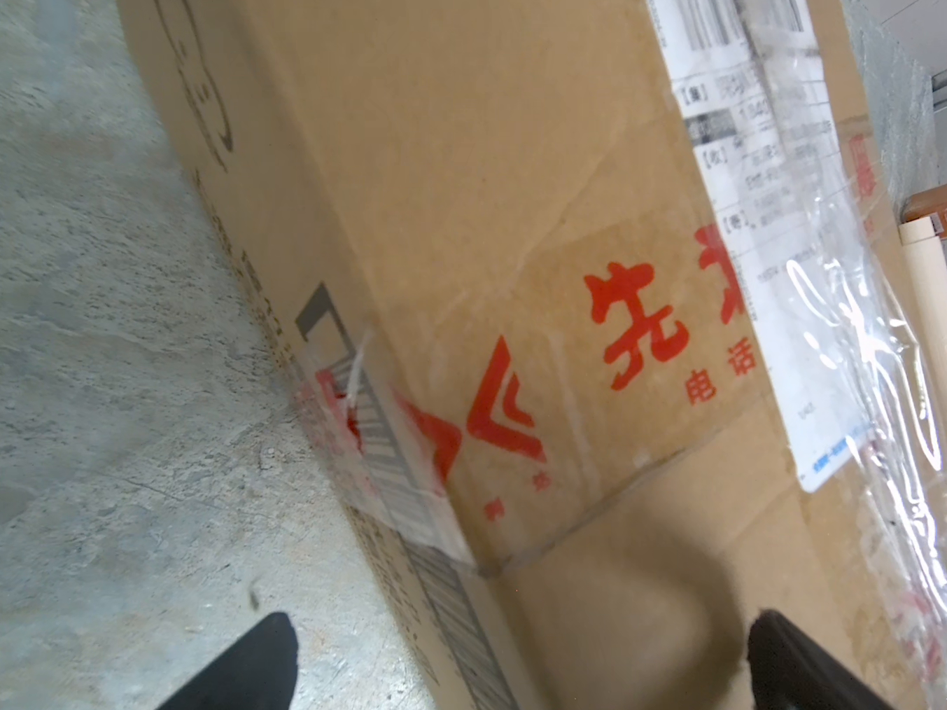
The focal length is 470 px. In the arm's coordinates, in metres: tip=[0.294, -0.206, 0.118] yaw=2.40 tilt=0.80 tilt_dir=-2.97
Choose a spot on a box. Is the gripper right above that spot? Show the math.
Box: at (411, 84)
Where the gripper would land: (516, 639)
Offset right in the image ~ -0.032 m
Offset up in the image ~ 0.088 m
Image right, in the arm's axes = (cos(yaw), sin(yaw)) = (cos(2.40), sin(2.40)) = (-0.737, 0.675)
Image up, in the arm's axes = (-sin(yaw), cos(yaw)) = (-0.675, -0.737)
Move = offset right * image right + offset up * image up = -0.032 * (-0.737, 0.675) + 0.088 * (-0.675, -0.737) = (-0.036, -0.086) m
New position = tip + move = (0.294, -0.206) + (-0.036, -0.086) = (0.258, -0.292) m
Distance to move = sqrt((-0.036)**2 + (-0.086)**2) = 0.093 m
Lined up (within 0.02 m)? 0.093 >= 0.02, so no
